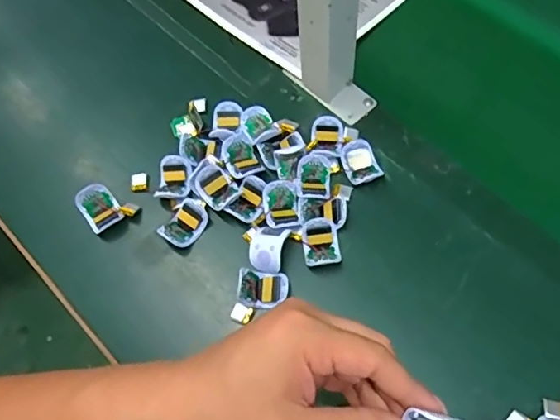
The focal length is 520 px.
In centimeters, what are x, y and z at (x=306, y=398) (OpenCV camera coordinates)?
(1.4, 9.7, 26.4)

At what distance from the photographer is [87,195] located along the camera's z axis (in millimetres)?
479

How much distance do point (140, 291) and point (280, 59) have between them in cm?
27.2

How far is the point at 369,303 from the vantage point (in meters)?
0.433

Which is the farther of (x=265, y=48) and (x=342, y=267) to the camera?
(x=265, y=48)

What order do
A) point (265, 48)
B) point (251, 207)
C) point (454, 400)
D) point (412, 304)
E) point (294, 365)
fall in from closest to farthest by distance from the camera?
point (294, 365) < point (454, 400) < point (412, 304) < point (251, 207) < point (265, 48)

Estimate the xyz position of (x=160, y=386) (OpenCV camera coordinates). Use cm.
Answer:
(-6.4, 9.5, 28.3)

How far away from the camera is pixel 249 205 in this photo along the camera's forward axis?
18.53 inches

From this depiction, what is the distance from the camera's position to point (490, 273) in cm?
42.7

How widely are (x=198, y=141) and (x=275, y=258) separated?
5.78 inches

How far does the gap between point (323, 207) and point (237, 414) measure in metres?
0.241

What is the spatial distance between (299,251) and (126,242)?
15.9cm

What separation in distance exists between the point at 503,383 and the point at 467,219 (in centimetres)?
13.9

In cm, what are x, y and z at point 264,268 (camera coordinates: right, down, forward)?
(-1.3, 4.9, 44.0)

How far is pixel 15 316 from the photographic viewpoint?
124.1 centimetres

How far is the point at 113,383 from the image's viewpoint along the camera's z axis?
295 millimetres

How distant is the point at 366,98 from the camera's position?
510 millimetres

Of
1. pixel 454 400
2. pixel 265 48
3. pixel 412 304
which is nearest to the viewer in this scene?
pixel 454 400

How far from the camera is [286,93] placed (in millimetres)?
526

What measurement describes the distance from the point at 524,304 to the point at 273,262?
0.211 metres

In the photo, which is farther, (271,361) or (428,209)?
(428,209)

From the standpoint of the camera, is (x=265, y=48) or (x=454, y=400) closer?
(x=454, y=400)

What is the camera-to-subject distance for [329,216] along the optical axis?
45.7 cm
